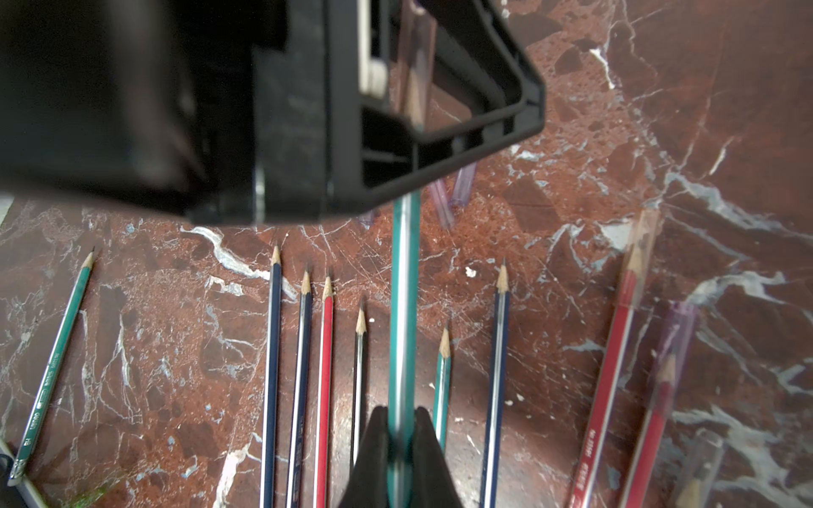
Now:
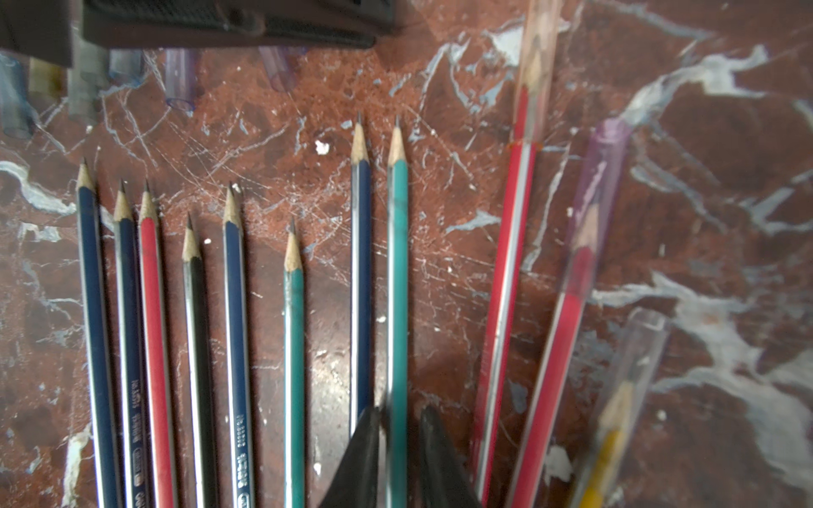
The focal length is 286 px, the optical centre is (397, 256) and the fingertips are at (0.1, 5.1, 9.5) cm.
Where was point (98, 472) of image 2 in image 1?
[262, 487]
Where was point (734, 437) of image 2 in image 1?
out of view
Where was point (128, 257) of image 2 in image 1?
[307, 321]
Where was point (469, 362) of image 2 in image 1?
[576, 445]
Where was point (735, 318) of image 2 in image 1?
[769, 446]
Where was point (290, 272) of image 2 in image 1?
[445, 358]
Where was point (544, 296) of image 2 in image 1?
[634, 407]
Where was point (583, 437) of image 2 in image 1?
out of view
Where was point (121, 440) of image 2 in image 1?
[280, 462]
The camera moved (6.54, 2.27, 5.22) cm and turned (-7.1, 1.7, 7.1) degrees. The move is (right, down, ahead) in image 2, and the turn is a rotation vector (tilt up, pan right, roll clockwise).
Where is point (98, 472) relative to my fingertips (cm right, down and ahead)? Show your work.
Same point in image 1: (262, 487)
Lens distortion: small
Corrected for the turn = (262, 487) rotated by (7.1, -1.7, -7.1) degrees = (289, 450)
Parallax in x = 289 - 98 = 191 px
Pixels from centre = 289 - 397 = -108 px
Depth = (focal length * move right - pixels from centre * move ahead) / parallax = (286 * 6.54 - (-108) * 5.22) / 191 = (1870.44 - (-563.76)) / 191 = 2434.2 / 191 = 12.7 cm
Right of the camera ≈ -13.3 cm
Down from the camera ≈ 9.0 cm
From the fingertips = (right, down, depth) - fingertips = (-13.3, 9.0, 12.7) - (0.1, 5.1, 9.5) = (-13.4, 3.9, 3.2) cm
Would closing now pinch that exact spot? no
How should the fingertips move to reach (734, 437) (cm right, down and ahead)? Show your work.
Same point in image 1: out of view, so can't triangulate
Estimated depth ≈ 7.5 cm
Right of the camera ≈ 8.8 cm
Down from the camera ≈ 4.5 cm
From the fingertips = (right, down, depth) - fingertips = (8.8, 4.5, 7.5) - (0.1, 5.1, 9.5) = (8.7, -0.6, -2.0) cm
Would closing now pinch that exact spot? no
